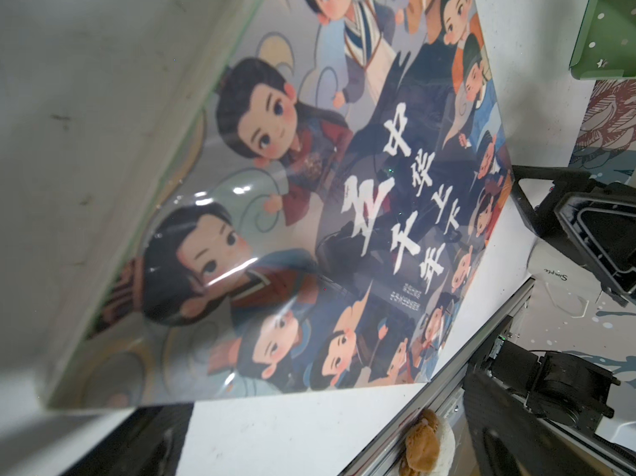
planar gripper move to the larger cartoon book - left 0.8 centimetres, then up 3.5 centimetres
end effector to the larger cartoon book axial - 1.6 centimetres
